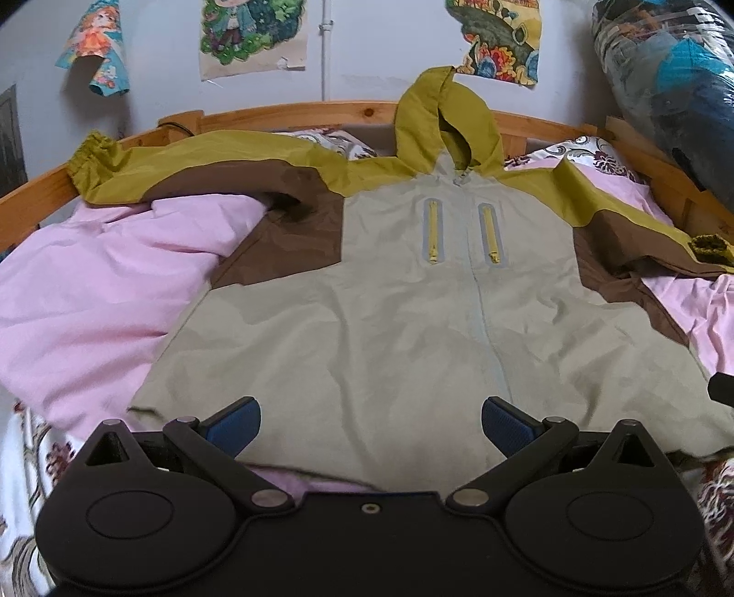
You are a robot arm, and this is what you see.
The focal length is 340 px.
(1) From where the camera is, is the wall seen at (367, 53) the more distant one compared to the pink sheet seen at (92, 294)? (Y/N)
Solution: Y
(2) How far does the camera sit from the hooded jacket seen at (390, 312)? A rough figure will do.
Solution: Its depth is about 36 cm.
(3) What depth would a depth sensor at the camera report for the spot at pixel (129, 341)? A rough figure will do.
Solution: It's 21 cm away.
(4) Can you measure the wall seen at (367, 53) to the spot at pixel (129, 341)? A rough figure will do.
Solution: About 77 cm, straight-line.
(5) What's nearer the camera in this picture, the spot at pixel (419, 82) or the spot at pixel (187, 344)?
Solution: The spot at pixel (187, 344) sits closer.
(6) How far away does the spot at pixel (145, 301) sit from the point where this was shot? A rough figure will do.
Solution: That's 24 cm.
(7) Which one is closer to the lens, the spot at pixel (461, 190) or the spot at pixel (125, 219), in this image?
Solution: The spot at pixel (125, 219) is nearer the lens.
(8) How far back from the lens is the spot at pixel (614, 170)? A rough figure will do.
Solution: The camera is 56 cm from the spot at pixel (614, 170).
